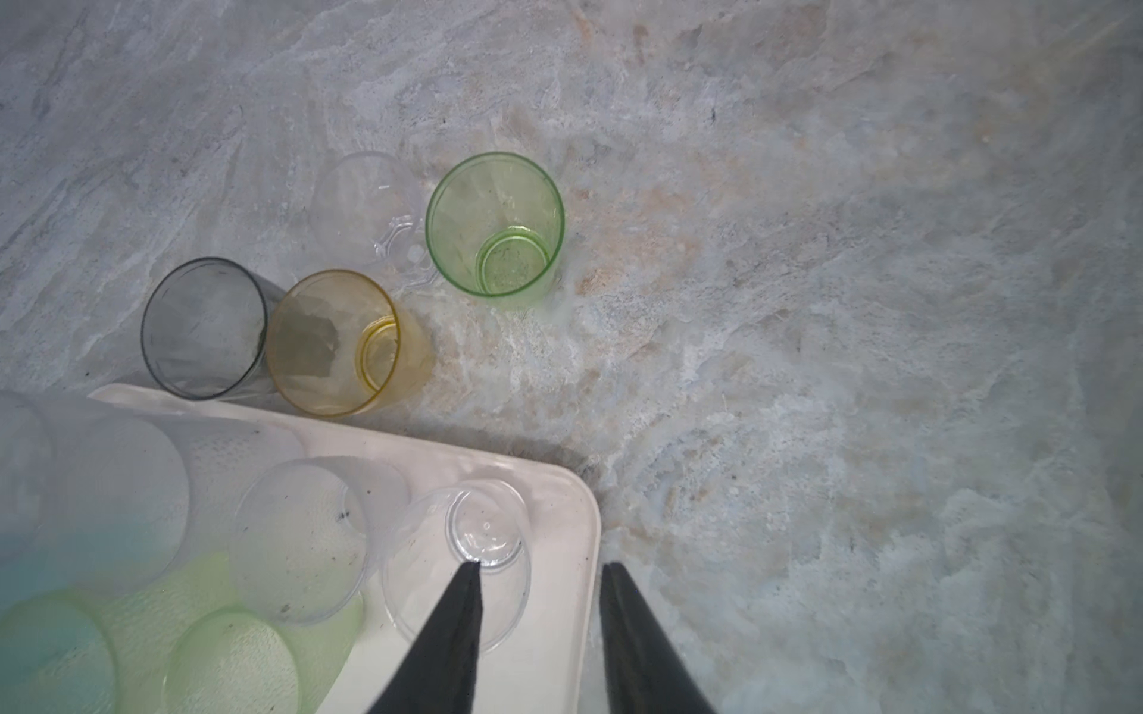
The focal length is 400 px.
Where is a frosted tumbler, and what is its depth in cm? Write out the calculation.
Position in the image: (319, 511)
Edges: (242, 499), (376, 566)
Size in the image = sqrt((376 - 242)^2 + (566 - 499)^2) = 150 px
Real size: about 7.4 cm
Depth = focal length * real size / size in the image = 400 * 7.4 / 150 = 19.7 cm
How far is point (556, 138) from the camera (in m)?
0.296
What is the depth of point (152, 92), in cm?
33.0
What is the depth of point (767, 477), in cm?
25.9
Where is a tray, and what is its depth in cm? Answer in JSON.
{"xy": [530, 673], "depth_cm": 25.5}
